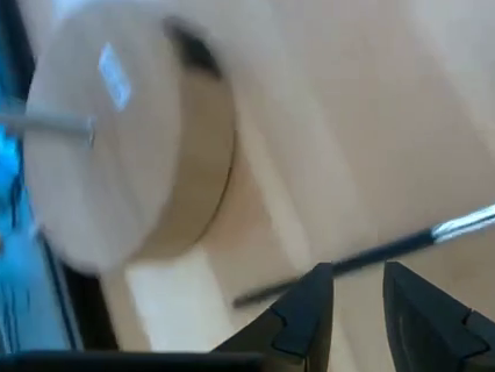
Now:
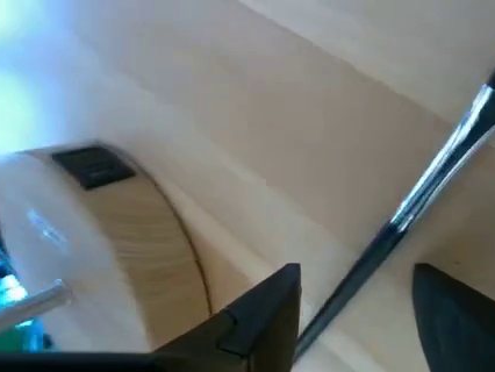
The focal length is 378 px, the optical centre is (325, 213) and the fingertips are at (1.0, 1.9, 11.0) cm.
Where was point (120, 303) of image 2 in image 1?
[150, 174]
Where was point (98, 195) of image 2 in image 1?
[187, 77]
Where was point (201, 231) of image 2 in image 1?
[247, 150]
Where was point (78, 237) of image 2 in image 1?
[149, 98]
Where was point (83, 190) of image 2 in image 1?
[180, 65]
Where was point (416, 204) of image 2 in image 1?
[458, 228]
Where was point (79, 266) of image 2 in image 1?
[127, 121]
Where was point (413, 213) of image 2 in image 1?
[448, 233]
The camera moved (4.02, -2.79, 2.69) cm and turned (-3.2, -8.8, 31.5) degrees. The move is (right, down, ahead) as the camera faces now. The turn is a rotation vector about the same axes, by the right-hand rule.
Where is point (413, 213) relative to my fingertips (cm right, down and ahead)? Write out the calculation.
Match in image 1: (448, 233)
Lens distortion: small
Without the rotation = (448, 233) rotated by (3.2, 8.8, -31.5) degrees = (500, 125)
Disparity in y = 125 − 213 = -88 px
Pixels from centre = 125 − 213 = -88 px
Depth = (focal length × move down − pixels from centre × move ahead) / disparity = (378 × (-2.79) − (-88) × 2.69) / (-88) = (-1054.62 − (-236.72)) / (-88) = -817.9 / (-88) = 9.3 cm
Right of the camera = (x − centre x) × depth / focal length = (413 − 325) × 9.3 / 378 = 2.2 cm
Down from the camera = (y − centre y) × depth / focal length = (213 − 213) × 9.3 / 378 = 0.0 cm
Offset = (right, down, depth) − fingertips = (2.2, 0.0, 9.3) − (1.0, 1.9, 11.0) = (1.2, -1.9, -1.7) cm
Between the fingers? no
